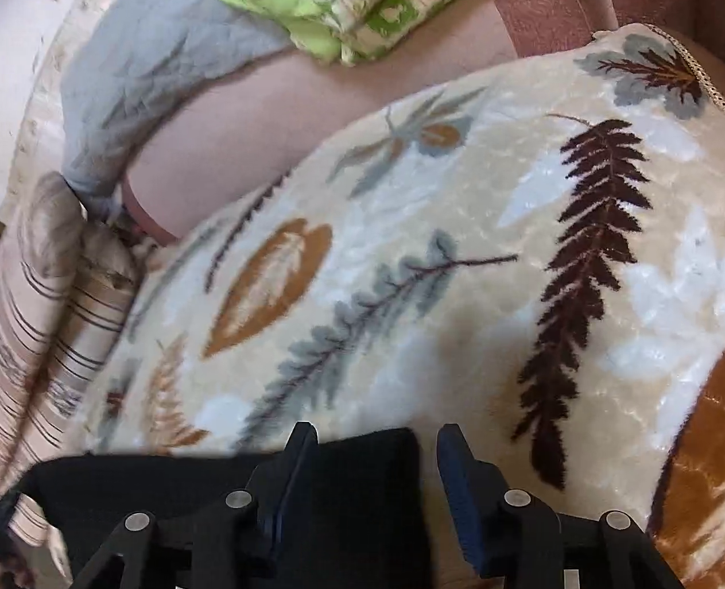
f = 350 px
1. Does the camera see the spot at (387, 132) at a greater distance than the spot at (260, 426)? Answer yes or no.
yes
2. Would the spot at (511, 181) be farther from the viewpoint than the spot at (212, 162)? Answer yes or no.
no
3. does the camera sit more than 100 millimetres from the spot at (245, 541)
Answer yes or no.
no
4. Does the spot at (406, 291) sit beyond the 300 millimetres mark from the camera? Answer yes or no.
no
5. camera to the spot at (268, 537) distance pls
about 61 millimetres
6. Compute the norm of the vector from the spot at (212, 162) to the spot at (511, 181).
about 432 millimetres
